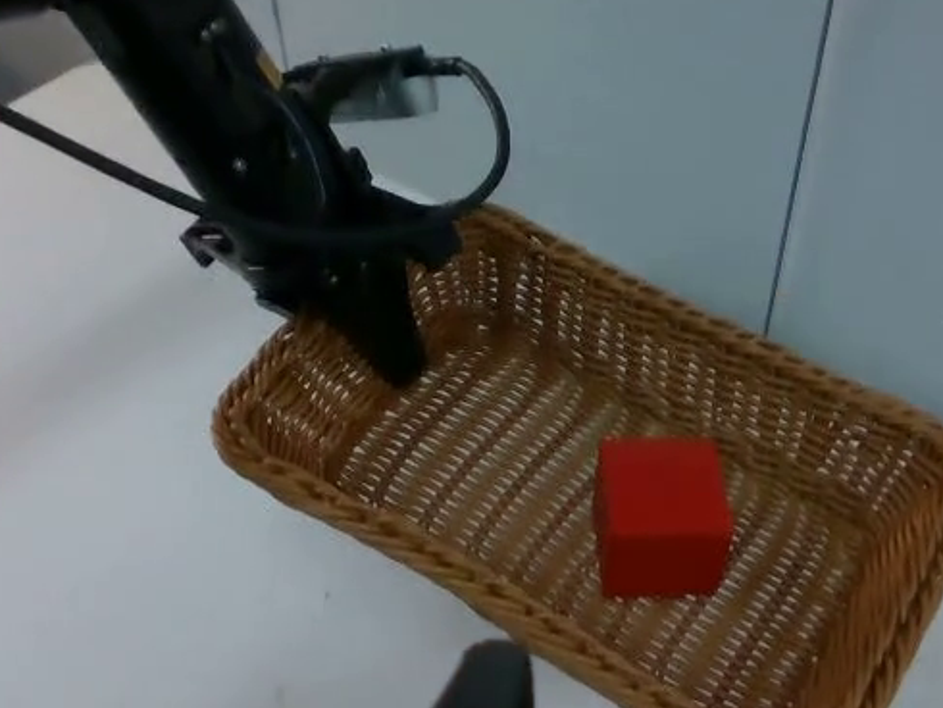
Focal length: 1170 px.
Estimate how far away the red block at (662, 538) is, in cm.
60.0
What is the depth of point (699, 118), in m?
0.689
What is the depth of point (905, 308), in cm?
69.2
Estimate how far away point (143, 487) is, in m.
0.675
